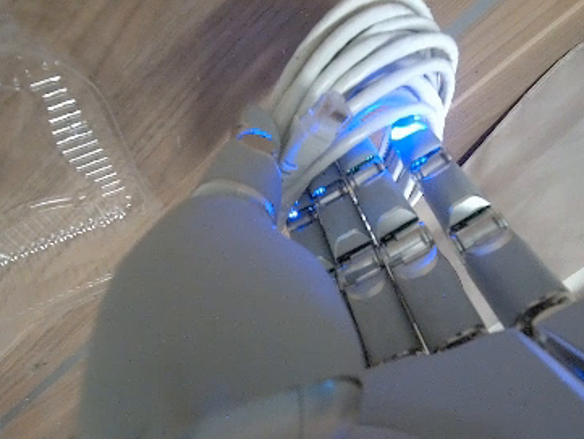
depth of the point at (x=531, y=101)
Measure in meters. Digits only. 0.413
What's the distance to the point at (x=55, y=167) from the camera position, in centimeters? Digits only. 20.9
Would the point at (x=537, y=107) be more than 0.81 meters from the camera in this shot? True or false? False.
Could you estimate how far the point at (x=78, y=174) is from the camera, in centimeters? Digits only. 21.9
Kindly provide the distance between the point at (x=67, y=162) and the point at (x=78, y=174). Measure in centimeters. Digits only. 0.9
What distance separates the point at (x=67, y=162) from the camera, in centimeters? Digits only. 21.2
